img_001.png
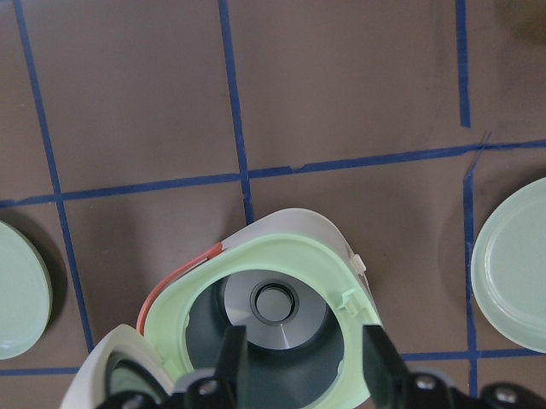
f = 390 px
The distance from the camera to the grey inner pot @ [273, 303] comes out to 42 centimetres.
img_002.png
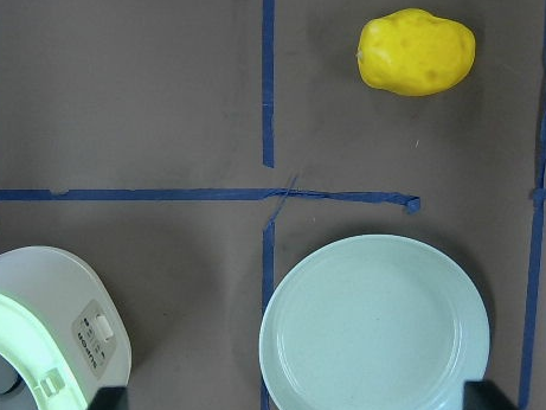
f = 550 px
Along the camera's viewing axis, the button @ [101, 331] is 41 centimetres out.
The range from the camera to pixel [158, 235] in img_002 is 48 centimetres.
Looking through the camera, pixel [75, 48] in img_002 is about 45 centimetres away.
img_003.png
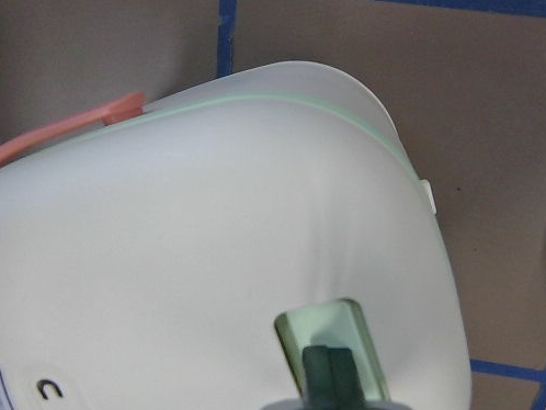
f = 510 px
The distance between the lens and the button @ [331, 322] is 15 centimetres.
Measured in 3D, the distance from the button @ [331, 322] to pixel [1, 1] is 30 centimetres.
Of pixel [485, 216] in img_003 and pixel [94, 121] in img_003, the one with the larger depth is pixel [485, 216] in img_003.
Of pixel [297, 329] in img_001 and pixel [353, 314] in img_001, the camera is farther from pixel [297, 329] in img_001.
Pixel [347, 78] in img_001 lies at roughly 42 centimetres from the camera.
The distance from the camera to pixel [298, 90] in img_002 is 47 centimetres.
